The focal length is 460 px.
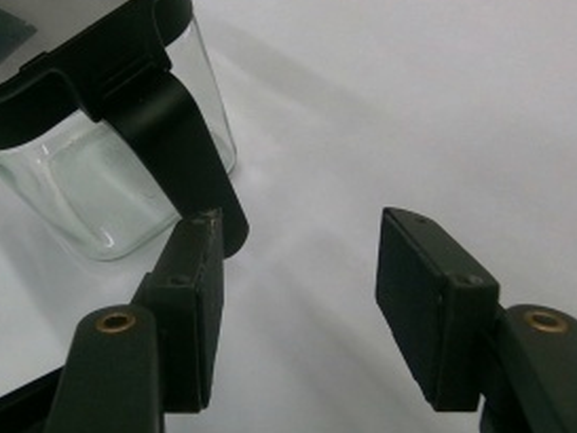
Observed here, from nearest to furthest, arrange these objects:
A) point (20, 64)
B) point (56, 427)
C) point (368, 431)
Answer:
point (56, 427) → point (20, 64) → point (368, 431)

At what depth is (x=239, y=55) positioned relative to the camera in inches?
8.64

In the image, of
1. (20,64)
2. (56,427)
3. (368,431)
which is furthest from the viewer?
(368,431)

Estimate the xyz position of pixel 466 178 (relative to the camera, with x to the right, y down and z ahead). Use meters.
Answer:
(0.063, -0.014, 0.168)

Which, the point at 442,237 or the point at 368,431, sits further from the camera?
the point at 368,431

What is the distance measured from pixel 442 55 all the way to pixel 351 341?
0.133 meters

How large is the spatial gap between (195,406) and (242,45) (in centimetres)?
19.0

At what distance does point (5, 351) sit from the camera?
0.499ft

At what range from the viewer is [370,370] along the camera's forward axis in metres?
0.136

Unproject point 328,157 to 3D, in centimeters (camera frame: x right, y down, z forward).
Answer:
(1.5, -2.3, 18.0)

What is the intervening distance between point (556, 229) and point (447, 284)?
0.335 feet

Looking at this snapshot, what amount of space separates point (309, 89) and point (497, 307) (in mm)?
148

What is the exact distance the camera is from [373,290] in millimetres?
149

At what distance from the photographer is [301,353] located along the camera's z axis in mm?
141

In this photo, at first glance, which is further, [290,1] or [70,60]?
[290,1]

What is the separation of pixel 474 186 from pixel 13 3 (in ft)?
0.481

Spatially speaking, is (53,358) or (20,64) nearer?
(20,64)

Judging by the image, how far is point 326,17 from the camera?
0.744 ft

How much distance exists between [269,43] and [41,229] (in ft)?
0.437

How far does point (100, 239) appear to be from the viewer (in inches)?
6.11

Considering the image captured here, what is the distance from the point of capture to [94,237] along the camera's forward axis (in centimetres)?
15.3

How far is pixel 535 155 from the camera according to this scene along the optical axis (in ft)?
0.557

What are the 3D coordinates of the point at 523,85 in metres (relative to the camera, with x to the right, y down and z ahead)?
(0.093, -0.052, 0.188)
